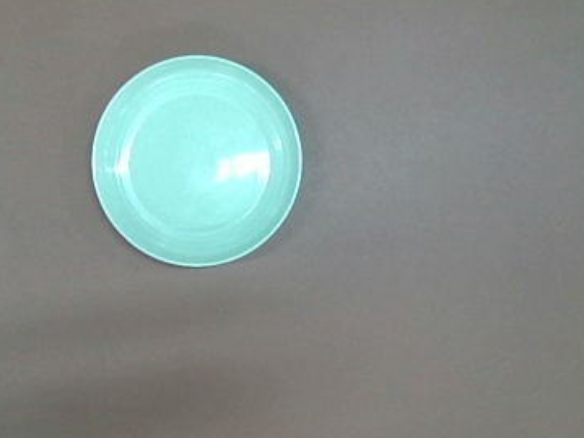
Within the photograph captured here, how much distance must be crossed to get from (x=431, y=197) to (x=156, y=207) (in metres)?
0.27

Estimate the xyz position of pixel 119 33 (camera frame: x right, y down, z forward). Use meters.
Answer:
(-0.168, -0.180, 0.609)

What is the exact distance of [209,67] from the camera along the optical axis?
1.964ft

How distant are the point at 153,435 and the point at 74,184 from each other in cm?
26.0

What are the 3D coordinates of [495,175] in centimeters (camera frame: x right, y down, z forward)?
(19.6, -4.2, 62.6)

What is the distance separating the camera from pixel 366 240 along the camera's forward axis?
0.62 metres

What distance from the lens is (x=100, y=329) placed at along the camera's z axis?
606 millimetres

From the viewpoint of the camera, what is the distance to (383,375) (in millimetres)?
618

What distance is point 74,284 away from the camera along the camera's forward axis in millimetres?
605

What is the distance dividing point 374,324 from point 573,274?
0.20m

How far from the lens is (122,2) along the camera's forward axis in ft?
2.00

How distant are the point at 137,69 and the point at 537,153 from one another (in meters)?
0.40

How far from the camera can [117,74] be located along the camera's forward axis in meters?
0.61

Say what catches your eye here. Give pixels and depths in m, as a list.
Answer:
- green plate [196, 160]: 0.609 m

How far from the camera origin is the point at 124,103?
0.59m
